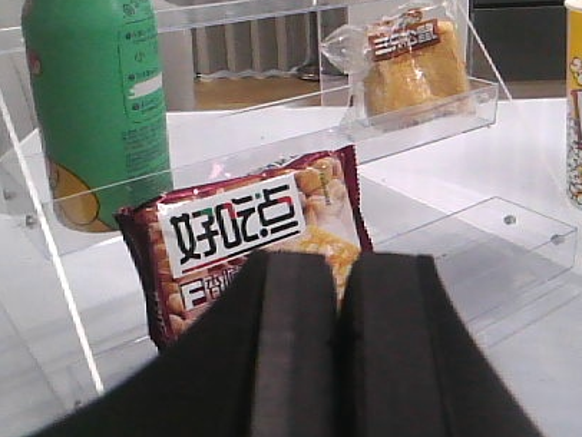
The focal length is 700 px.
the maroon-edged cracker packet at 248,239 depth value ... 37.3 cm
nearest to cam (the bread at 410,60|the green bottle at 98,46) ... the green bottle
the bread at 410,60 distance from the green bottle at 98,46 ... 23.1 cm
the point at 280,367 distance from the maroon-edged cracker packet at 248,239 ... 28.7 cm
sensor-to-point at 499,337 distance ... 45.0 cm
